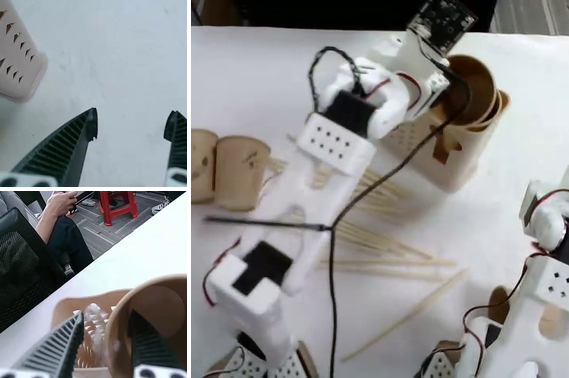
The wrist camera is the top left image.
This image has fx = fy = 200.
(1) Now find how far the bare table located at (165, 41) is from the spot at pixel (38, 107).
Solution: 201 mm
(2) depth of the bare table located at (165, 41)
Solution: 291 mm
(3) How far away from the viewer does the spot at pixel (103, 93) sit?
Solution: 272 mm
